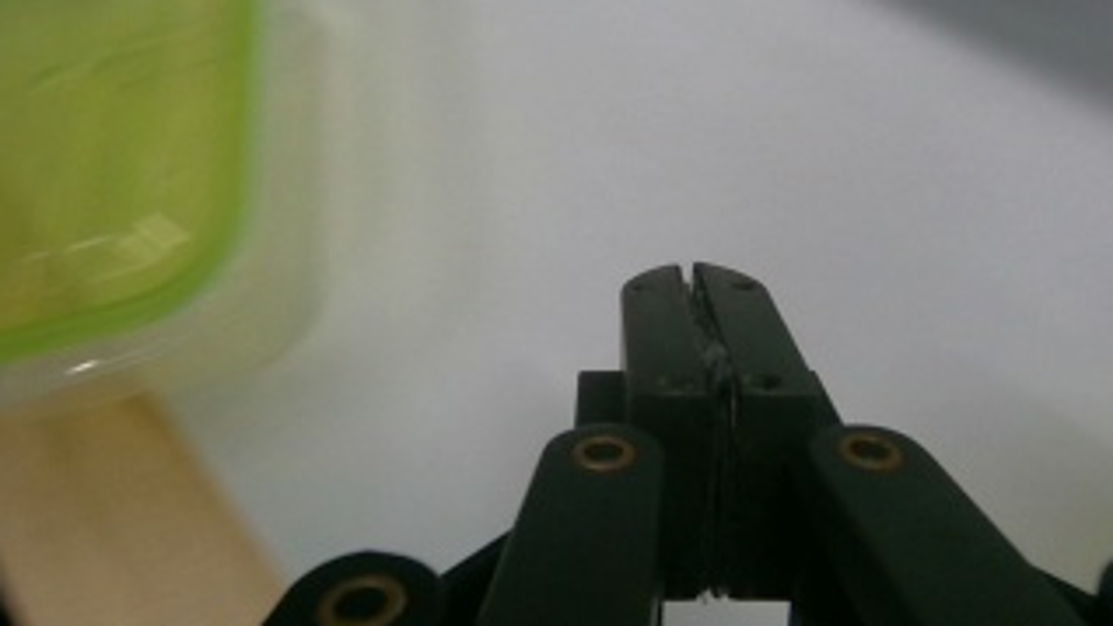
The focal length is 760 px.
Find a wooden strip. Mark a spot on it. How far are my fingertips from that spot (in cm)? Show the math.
Where the fingertips would meet: pixel (681, 344), depth ≈ 11.2 cm
Wooden strip: pixel (141, 585), depth ≈ 17.2 cm
Ahead = object depth − fingertip depth = 17.2 − 11.2 = 6.0 cm
Right of the fingertips ≈ -11.8 cm
Down from the fingertips ≈ 6.0 cm
Total distance = √(ahead² + right² + down²) = √(6.0² + (-11.8)² + 6.0²) = 14.5 cm
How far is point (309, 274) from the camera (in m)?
0.201
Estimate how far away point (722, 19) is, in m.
0.212
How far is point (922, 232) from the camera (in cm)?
17.4
